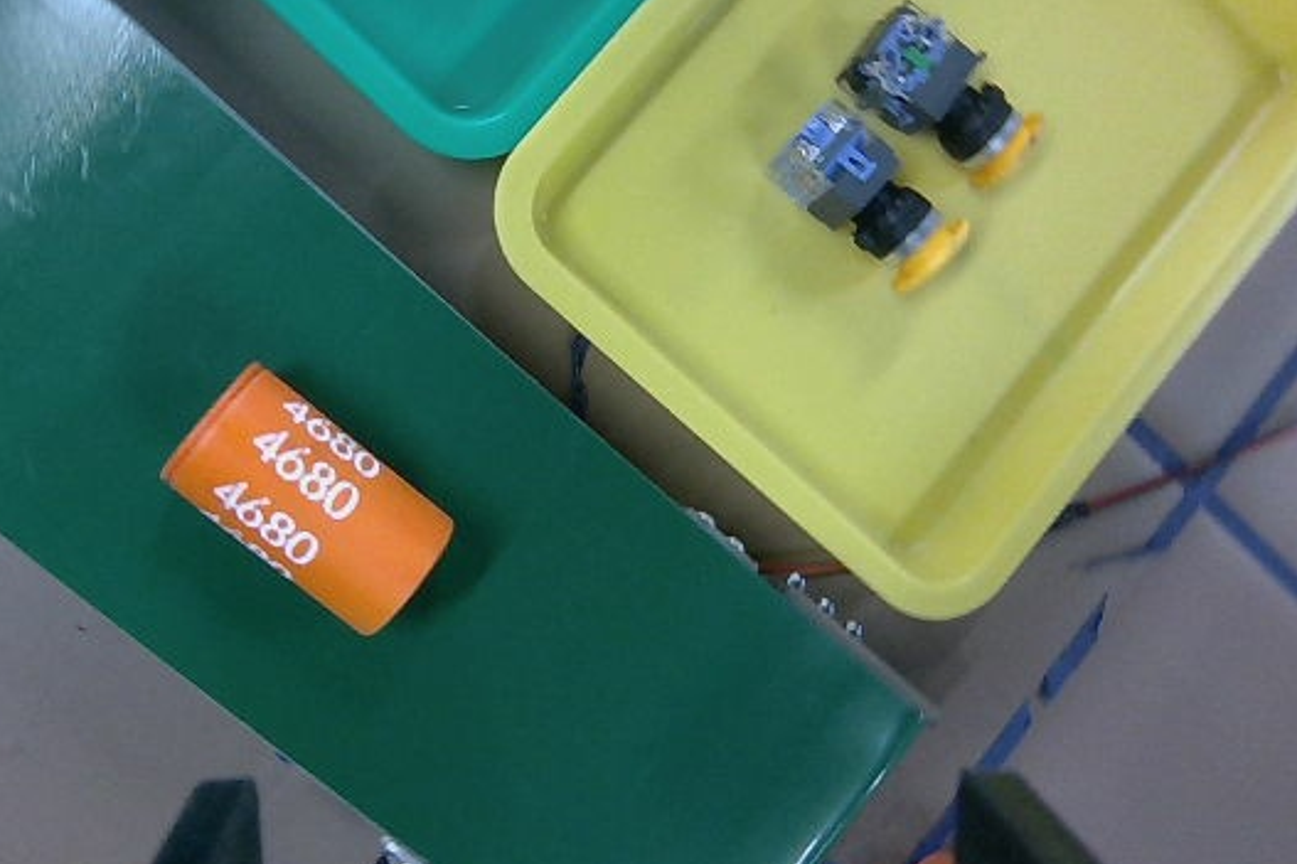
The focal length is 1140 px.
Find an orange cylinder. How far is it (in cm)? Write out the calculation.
Pixel: (274, 473)
Edges: (204, 415), (417, 590)
Span in the image = sqrt((417 - 204)^2 + (590 - 415)^2) = 276 px
Real span ≈ 8.4 cm
Depth = focal length * real span / span in the image = 1140 * 8.4 / 276 = 34.7 cm
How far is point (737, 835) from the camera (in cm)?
40.1
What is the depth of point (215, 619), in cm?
37.0
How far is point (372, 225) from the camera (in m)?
0.447
